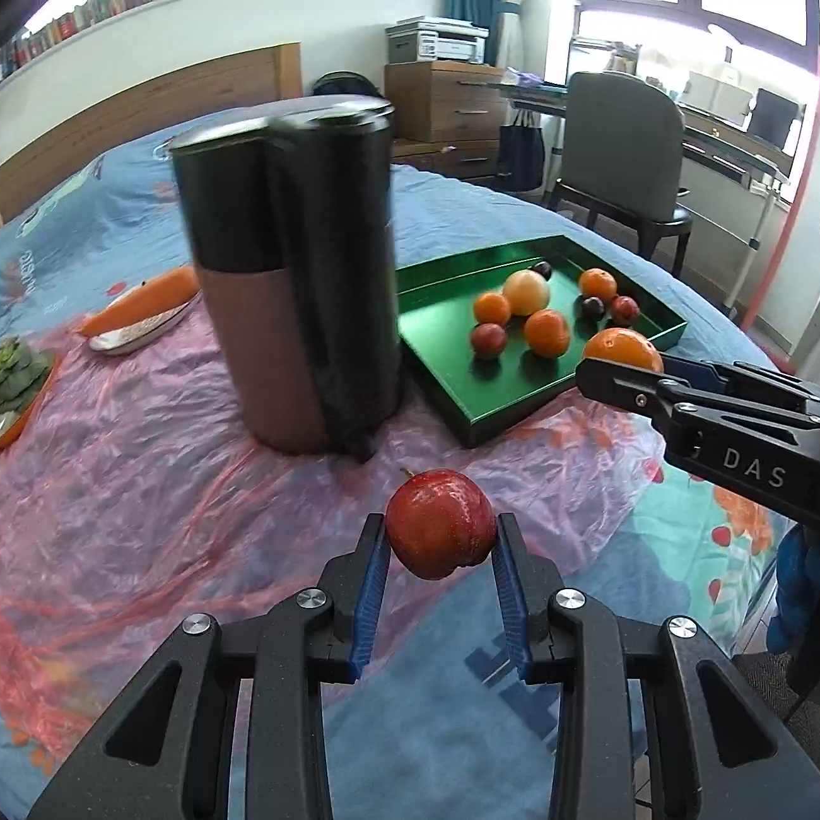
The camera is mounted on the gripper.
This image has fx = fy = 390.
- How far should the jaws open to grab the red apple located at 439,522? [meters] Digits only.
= 0.032
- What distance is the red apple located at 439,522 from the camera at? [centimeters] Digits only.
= 10.3
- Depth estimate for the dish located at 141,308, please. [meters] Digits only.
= 0.367
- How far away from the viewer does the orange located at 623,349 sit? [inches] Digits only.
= 6.2
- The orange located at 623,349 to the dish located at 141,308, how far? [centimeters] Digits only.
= 51.4
